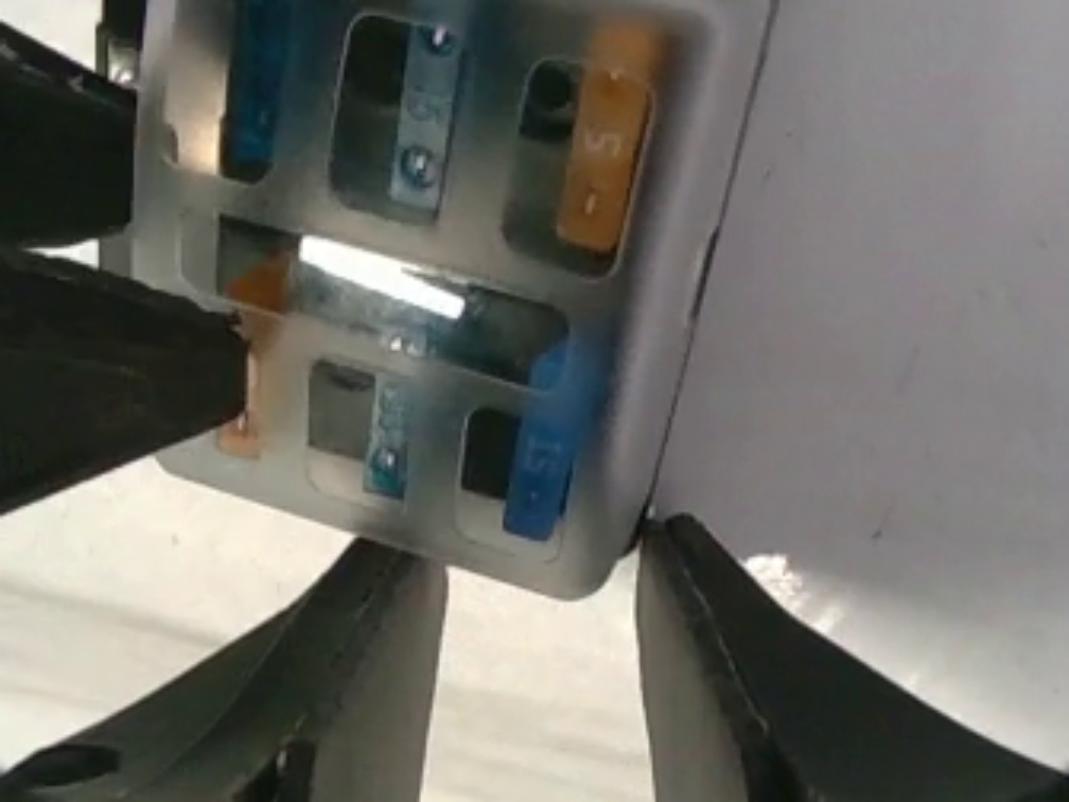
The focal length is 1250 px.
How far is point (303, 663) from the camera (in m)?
0.094
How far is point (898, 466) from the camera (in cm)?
14.4
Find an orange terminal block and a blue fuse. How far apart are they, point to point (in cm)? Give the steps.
Orange terminal block: at (612, 109), depth ≈ 10.3 cm
Blue fuse: at (564, 380), depth ≈ 11.2 cm
Offset in the image plane ≈ 2.3 cm
Depth offset = 11.2 − 10.3 = 0.9 cm
Total distance = √(offset in the image plane² + depth offset²) = √(2.3² + 0.9²) = 2.5 cm
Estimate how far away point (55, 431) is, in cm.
9.7
